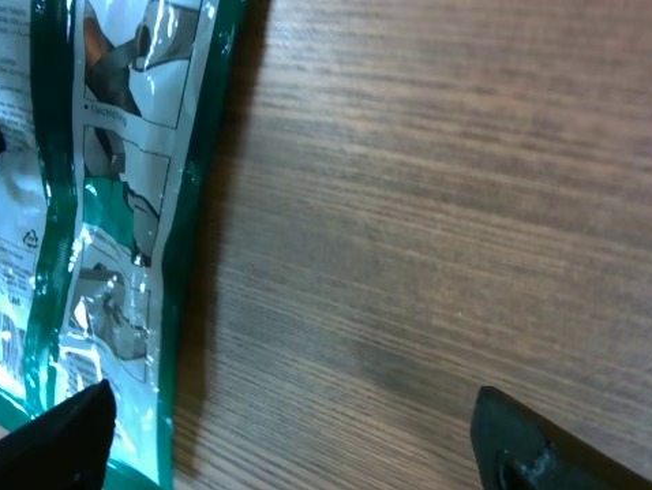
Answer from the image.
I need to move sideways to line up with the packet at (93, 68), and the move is seventy-two millimetres left.
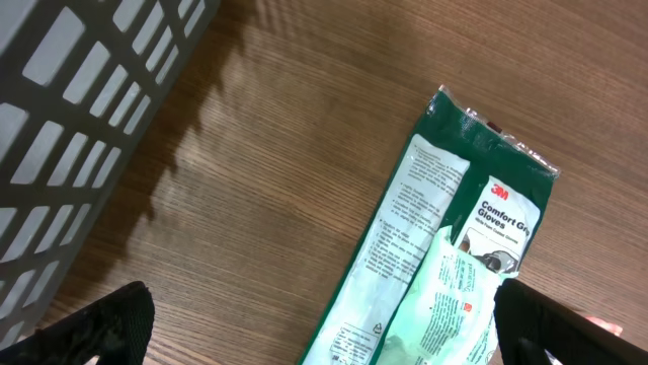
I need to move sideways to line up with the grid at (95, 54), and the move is ninety-four millimetres left.
